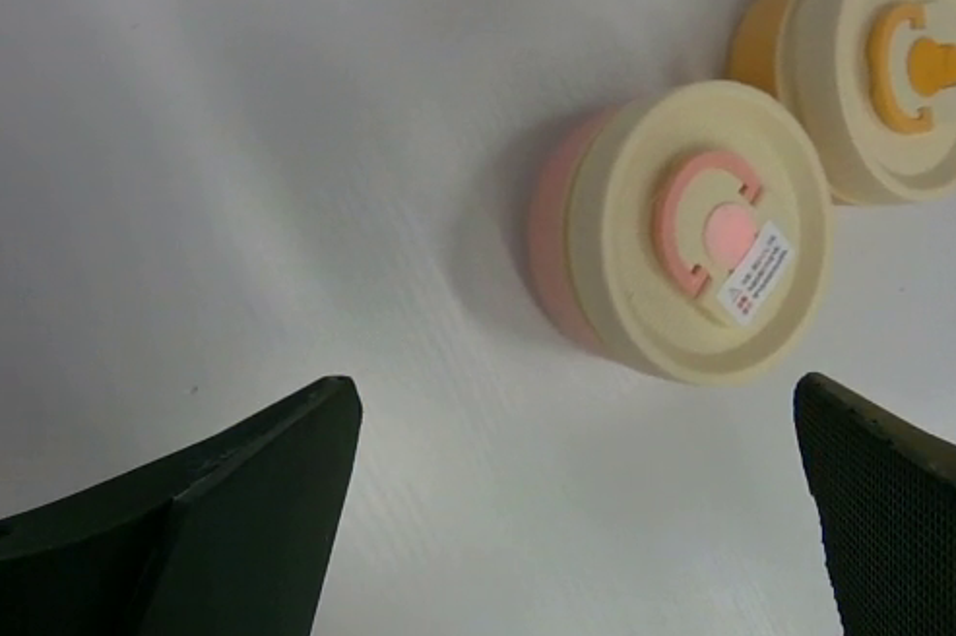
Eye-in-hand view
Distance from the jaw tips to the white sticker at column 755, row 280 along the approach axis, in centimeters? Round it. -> 11 cm or so.
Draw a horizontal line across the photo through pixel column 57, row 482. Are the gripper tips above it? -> Yes.
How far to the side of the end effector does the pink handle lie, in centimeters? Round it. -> For the pink handle: 4 cm to the right.
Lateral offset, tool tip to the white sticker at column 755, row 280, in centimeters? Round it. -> 7 cm to the right or so.
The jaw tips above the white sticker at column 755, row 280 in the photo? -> No.
